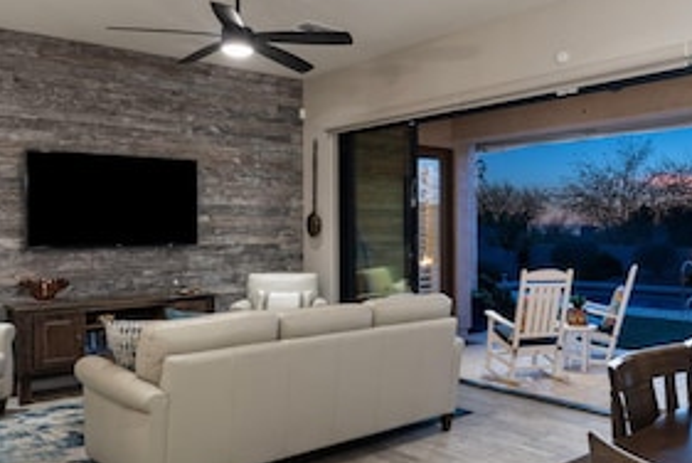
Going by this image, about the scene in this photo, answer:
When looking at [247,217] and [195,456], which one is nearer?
[195,456]

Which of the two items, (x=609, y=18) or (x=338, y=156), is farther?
(x=338, y=156)

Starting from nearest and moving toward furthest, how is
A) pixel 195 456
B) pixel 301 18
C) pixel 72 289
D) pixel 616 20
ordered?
pixel 195 456 → pixel 616 20 → pixel 301 18 → pixel 72 289

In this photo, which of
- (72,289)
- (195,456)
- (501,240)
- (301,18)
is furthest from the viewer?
(501,240)

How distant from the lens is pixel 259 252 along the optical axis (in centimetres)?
742

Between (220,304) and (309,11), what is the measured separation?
10.5ft

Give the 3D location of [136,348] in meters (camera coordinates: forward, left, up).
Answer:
(3.66, 1.00, -0.58)

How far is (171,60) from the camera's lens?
6.87 m

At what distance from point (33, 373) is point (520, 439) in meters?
3.76

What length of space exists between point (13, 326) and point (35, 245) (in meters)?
0.86

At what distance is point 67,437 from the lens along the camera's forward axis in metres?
4.63

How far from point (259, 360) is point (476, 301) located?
17.9 ft

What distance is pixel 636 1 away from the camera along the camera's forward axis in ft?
13.6

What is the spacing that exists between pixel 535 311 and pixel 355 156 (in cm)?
261

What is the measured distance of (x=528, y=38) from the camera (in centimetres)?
493

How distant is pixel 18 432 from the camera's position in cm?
478

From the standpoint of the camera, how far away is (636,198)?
819cm

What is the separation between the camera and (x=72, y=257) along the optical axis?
6.44 meters

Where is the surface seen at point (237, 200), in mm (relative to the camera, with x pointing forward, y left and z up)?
(7259, 1027, 317)

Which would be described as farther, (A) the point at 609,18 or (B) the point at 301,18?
(B) the point at 301,18

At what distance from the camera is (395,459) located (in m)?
3.90

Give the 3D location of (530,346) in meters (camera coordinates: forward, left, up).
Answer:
(5.67, -1.60, -0.98)

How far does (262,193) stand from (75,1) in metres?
2.65
